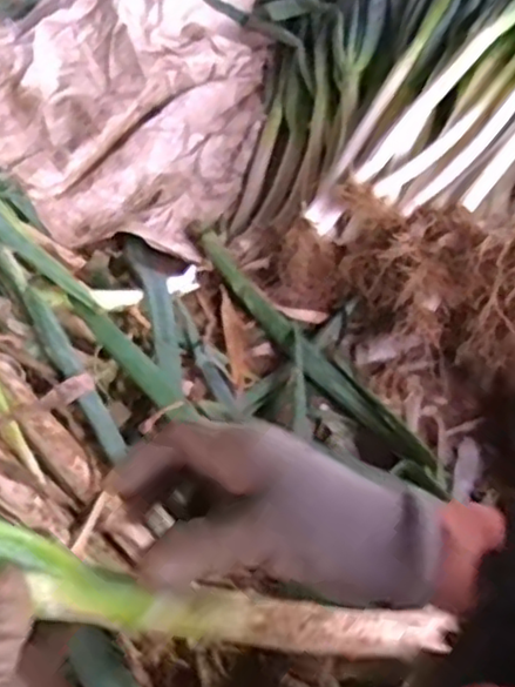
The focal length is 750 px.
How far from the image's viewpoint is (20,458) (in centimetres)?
72.6

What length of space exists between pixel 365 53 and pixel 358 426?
66.3 centimetres

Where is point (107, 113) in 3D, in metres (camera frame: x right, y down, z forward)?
(-0.265, -0.406, 1.312)

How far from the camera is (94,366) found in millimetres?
899

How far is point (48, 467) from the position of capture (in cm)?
73.3

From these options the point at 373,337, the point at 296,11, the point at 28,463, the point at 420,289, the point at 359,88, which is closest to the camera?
the point at 28,463

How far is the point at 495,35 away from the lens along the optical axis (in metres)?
1.08

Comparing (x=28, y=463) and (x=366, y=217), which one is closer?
(x=28, y=463)

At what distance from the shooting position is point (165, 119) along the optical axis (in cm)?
130.6

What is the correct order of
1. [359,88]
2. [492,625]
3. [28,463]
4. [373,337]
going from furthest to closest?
1. [359,88]
2. [373,337]
3. [28,463]
4. [492,625]

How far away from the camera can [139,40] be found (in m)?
1.35

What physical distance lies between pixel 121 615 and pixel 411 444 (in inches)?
23.08

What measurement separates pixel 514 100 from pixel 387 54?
0.950 feet

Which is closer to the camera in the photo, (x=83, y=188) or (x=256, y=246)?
(x=256, y=246)

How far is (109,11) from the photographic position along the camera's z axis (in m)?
1.37

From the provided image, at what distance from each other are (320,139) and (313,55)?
21.1cm

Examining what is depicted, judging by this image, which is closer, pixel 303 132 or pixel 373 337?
pixel 373 337

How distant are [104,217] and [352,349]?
0.46m

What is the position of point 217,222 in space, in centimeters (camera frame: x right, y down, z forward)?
(-6.2, -18.7, 115.6)

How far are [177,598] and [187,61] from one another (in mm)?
1188

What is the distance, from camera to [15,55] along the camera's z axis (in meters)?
1.32

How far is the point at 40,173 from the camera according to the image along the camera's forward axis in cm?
119.5

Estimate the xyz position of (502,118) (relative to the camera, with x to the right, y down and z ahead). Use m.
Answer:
(0.342, -0.314, 1.039)
